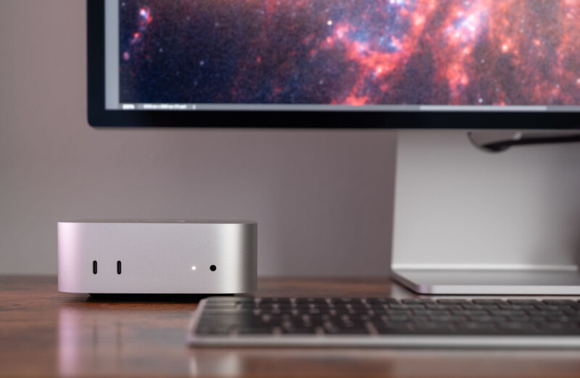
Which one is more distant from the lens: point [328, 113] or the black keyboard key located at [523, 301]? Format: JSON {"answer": "point [328, 113]"}
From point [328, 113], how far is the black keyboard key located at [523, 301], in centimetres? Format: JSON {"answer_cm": 18.5}
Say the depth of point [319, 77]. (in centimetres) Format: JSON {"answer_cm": 61.1}
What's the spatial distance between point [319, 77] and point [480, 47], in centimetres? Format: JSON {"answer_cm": 11.0}
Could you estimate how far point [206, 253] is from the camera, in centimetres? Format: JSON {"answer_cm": 55.7}
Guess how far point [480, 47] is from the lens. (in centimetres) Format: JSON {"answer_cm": 61.6}
